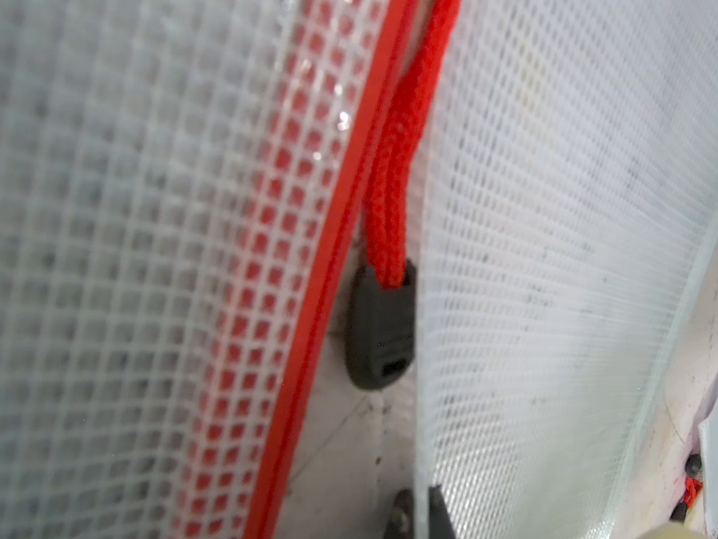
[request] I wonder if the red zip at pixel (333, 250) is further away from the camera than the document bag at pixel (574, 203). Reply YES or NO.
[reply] NO
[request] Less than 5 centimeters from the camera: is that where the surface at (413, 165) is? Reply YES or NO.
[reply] NO
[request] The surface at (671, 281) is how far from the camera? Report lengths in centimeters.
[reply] ~14.6 centimeters
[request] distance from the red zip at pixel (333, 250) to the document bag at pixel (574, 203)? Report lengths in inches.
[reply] ~2.6 inches
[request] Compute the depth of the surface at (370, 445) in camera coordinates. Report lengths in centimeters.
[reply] ~8.1 centimeters
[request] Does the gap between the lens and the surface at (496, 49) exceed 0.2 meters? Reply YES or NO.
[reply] NO
